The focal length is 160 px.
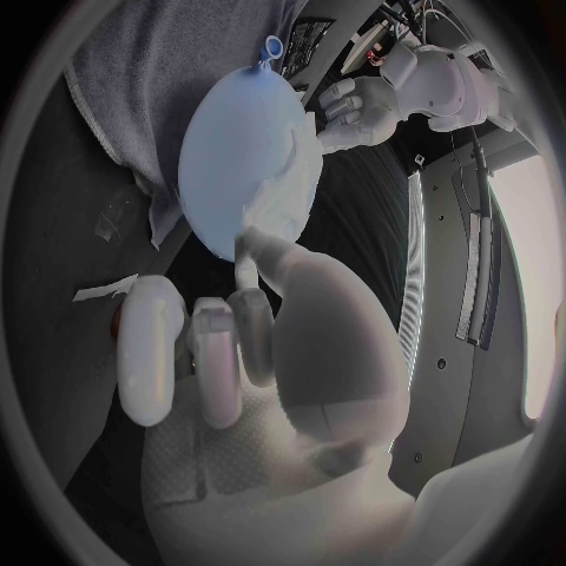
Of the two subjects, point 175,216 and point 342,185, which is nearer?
point 175,216

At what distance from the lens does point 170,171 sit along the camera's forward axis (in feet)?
0.452

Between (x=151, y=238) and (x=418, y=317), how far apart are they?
1800 mm

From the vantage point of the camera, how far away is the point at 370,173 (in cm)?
125.2

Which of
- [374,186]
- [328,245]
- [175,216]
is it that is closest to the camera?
[175,216]

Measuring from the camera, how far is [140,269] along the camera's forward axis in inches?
7.96

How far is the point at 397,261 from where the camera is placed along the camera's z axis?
4.470 ft

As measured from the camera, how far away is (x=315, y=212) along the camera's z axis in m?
0.913

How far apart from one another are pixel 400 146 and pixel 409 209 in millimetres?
795

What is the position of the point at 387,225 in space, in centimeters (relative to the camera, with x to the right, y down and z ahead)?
(106.3, -44.9, 130.6)

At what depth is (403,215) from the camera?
154.1cm

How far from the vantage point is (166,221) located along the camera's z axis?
201 millimetres

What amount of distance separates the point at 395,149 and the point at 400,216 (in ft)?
3.332

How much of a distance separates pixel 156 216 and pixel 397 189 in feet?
7.624

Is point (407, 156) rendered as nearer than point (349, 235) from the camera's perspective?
No

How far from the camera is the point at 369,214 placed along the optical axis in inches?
46.19

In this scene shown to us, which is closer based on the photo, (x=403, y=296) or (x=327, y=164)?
(x=327, y=164)

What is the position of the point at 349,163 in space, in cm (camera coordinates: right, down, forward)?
(59.5, -80.5, 111.4)

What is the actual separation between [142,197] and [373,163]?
1876 millimetres

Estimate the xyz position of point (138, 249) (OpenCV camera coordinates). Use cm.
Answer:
(-19.9, -3.8, 17.2)

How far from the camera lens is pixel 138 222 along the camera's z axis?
0.145 metres

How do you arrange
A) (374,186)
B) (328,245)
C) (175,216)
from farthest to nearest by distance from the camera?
1. (374,186)
2. (328,245)
3. (175,216)

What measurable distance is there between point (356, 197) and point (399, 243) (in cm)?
76.3
